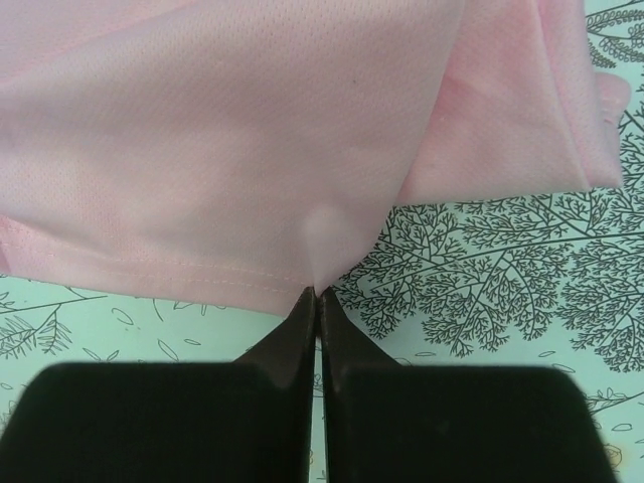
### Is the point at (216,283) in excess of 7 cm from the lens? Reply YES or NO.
YES

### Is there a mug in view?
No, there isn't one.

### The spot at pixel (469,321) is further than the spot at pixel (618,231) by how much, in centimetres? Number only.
2.0

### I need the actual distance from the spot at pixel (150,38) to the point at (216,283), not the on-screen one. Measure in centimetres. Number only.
8.5

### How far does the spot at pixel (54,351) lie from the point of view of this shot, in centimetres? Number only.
18.5

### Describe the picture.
A black gripper is at the edge of a piece of pink cloth lying on a pale green surface printed with dark leaf and branch patterns.

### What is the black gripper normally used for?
It is used for grasping and moving objects.

